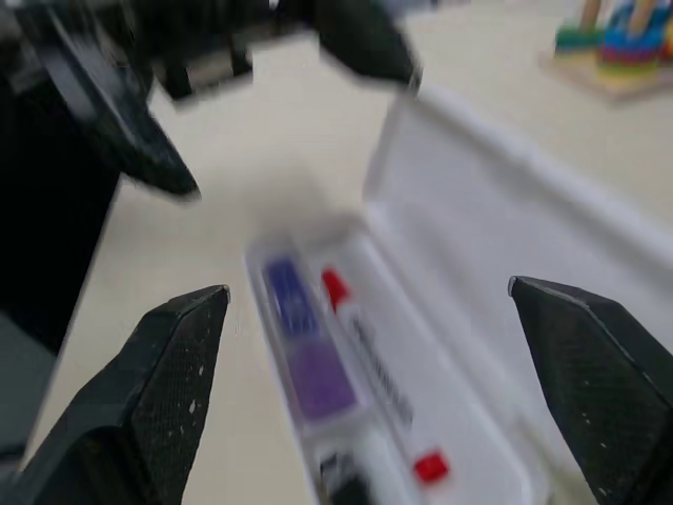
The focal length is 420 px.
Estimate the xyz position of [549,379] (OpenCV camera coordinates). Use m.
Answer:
(0.045, 0.026, 0.085)

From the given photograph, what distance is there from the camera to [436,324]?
0.23m

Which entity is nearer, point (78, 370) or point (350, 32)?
point (350, 32)

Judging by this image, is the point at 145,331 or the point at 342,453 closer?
the point at 145,331

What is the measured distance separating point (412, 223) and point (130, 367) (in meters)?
0.21

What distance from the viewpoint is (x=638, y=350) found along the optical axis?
0.210 ft

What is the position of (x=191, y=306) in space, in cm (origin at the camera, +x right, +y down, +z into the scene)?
(-2.7, 1.1, 8.2)

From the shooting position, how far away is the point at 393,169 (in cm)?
26.0

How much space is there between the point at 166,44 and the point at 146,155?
0.236 ft

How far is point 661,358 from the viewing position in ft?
0.20

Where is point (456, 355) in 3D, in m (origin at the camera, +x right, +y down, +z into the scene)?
(0.064, 0.053, 0.211)

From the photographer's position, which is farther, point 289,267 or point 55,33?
point 289,267

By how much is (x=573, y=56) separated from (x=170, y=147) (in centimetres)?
48.2

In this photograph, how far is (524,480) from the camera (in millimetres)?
167

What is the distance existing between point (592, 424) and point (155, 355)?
0.07 meters

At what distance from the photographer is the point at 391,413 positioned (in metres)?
0.20

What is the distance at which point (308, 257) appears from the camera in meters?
0.28

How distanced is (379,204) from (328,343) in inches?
4.22

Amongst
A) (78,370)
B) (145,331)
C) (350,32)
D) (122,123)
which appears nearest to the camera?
(145,331)

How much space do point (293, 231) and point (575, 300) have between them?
0.24m

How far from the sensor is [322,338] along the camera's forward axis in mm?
228

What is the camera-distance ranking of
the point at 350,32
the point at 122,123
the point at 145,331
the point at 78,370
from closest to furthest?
the point at 145,331 < the point at 122,123 < the point at 350,32 < the point at 78,370

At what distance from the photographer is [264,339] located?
0.24 m
